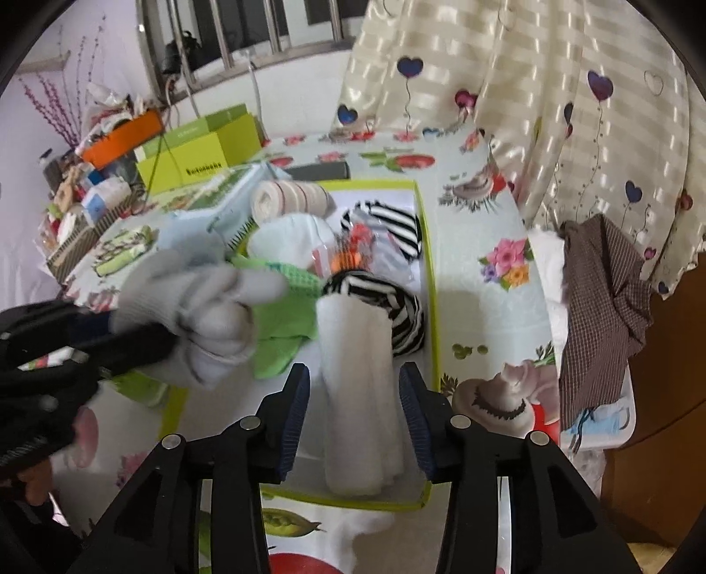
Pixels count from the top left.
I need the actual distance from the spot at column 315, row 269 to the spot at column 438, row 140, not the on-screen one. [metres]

0.400 m

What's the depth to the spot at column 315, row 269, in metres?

0.198 m.

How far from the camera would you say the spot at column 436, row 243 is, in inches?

About 9.7 in.

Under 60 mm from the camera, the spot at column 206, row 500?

No

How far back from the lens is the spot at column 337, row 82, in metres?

Roughly 0.416 m from the viewpoint.

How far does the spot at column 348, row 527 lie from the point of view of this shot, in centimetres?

11.0 cm or so.

